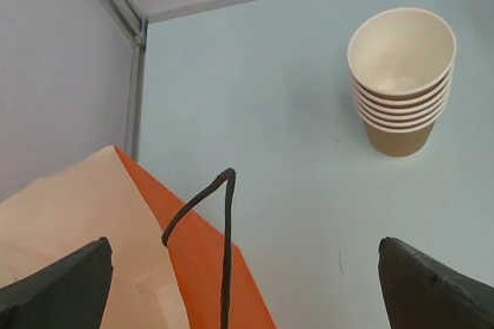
<question>Which side would I find the orange paper bag at (171, 322) on relative to my fingers, left or right?</question>
<answer>Left.</answer>
<question>How far ahead along the tool axis is the orange paper bag at (171, 322) from the TCP, in centimetres?</question>
<answer>Approximately 13.1cm.</answer>
